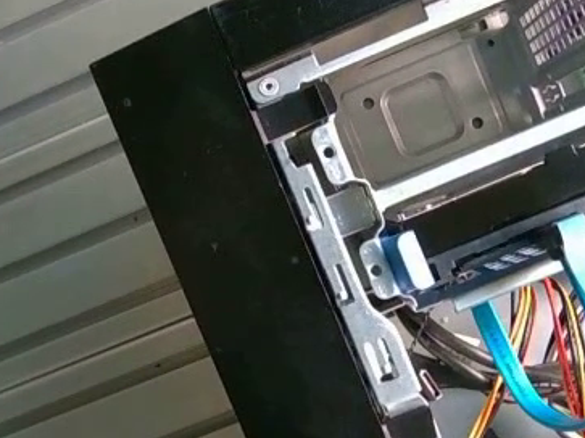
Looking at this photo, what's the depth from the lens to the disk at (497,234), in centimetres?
18.3 cm
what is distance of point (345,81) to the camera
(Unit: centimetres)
33.2 cm
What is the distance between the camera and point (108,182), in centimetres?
34.5 cm
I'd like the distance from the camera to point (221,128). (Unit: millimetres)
166 mm
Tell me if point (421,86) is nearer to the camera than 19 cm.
No
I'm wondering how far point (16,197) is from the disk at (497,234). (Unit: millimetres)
266 mm
